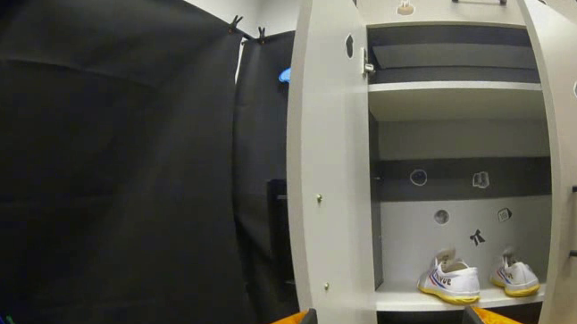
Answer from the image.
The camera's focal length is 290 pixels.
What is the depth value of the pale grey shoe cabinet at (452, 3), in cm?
39.8
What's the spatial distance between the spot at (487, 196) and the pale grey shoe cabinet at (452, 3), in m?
0.522
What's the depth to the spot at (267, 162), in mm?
1004
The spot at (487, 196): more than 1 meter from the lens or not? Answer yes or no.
No.
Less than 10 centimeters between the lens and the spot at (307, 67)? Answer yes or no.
No.
